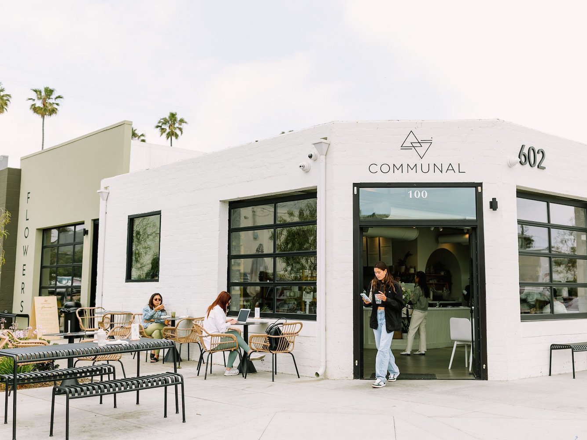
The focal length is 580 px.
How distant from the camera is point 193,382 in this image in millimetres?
8323

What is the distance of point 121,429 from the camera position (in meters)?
5.43

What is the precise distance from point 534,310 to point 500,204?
1.97 metres

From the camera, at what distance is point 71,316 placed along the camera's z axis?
39.9 ft

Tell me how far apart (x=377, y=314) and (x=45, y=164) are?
1210 cm

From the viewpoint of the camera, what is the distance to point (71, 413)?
6122 millimetres

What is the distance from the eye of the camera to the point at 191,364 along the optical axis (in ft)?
33.3

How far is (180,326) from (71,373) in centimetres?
460

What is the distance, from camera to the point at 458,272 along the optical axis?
15.6 m

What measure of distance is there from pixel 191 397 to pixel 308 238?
3.24 metres

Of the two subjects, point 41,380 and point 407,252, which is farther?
point 407,252

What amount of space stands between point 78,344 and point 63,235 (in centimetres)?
1020

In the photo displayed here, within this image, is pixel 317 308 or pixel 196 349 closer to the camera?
pixel 317 308

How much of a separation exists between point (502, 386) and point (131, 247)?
26.3ft

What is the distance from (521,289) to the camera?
9.02 meters

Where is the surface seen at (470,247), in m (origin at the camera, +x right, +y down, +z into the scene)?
(2.62, 0.40, 8.53)

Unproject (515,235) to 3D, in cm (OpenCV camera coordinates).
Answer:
(333, 23, 865)

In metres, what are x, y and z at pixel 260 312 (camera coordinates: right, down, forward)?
(-0.57, 1.58, 9.85)

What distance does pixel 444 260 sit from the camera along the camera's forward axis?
15687mm

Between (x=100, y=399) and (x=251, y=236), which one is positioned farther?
(x=251, y=236)

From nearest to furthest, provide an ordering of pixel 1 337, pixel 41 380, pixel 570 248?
1. pixel 41 380
2. pixel 1 337
3. pixel 570 248

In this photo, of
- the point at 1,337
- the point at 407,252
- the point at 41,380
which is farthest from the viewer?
the point at 407,252

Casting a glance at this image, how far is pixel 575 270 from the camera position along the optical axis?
10.1 m
